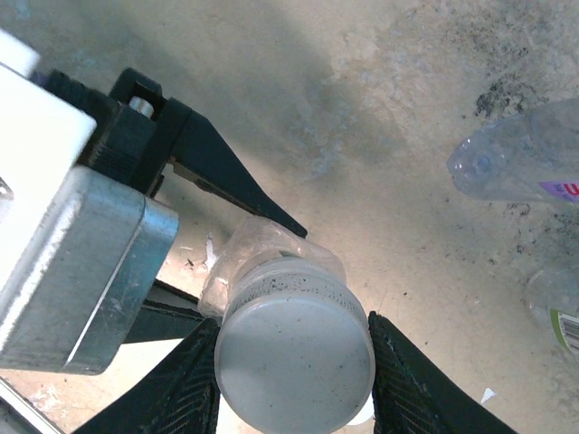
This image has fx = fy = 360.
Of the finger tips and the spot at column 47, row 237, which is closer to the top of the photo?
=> the spot at column 47, row 237
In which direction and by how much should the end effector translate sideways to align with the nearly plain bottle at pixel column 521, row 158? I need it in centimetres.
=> right 12.8
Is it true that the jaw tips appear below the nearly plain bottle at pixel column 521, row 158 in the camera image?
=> yes
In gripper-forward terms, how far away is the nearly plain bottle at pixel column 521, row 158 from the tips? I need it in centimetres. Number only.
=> 12.3
